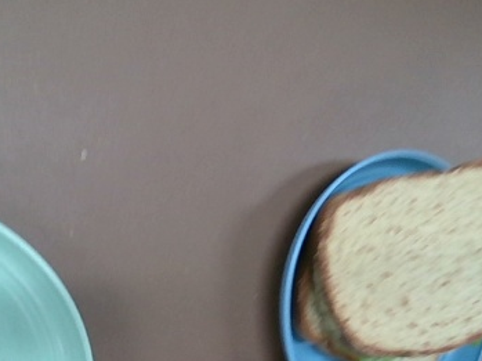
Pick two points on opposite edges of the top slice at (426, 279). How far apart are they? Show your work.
Real span ≈ 10.8 cm
Opposite edges: (406, 177), (440, 351)
Apparent span = √((440 − 406)² + (351 − 177)²) = 177 px
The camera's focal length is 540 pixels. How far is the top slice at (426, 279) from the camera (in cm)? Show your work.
Depth = focal length × real span ÷ apparent span = 540 × 10.8 ÷ 177 = 32.9 cm
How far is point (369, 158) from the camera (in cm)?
34.5
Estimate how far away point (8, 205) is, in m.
0.27
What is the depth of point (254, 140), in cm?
33.0
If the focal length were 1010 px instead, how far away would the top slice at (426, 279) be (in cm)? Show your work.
Depth = focal length × real span ÷ apparent span = 1010 × 10.8 ÷ 177 = 61.6 cm
